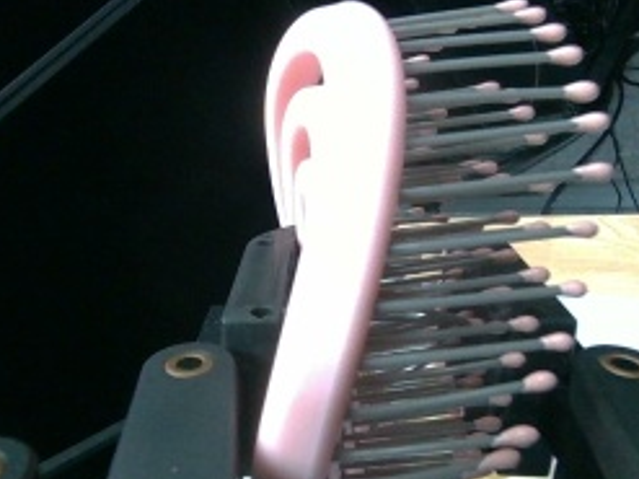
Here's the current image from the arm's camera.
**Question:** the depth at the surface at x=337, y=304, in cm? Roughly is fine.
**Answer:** Roughly 6 cm from the viewpoint.

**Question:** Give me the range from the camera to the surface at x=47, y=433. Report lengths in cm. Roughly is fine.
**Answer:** Around 115 cm.

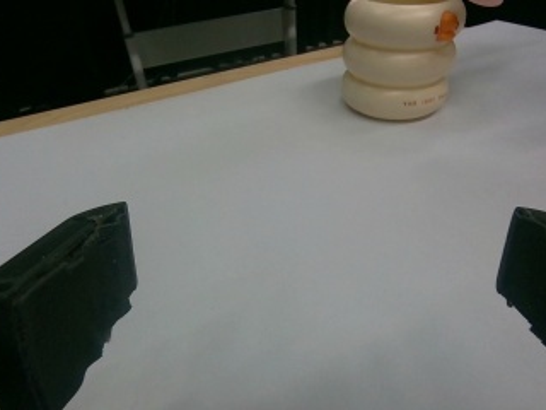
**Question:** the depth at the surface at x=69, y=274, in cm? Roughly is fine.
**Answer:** Roughly 7 cm from the viewpoint.

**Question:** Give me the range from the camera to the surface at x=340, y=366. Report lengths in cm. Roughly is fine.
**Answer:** Around 17 cm.

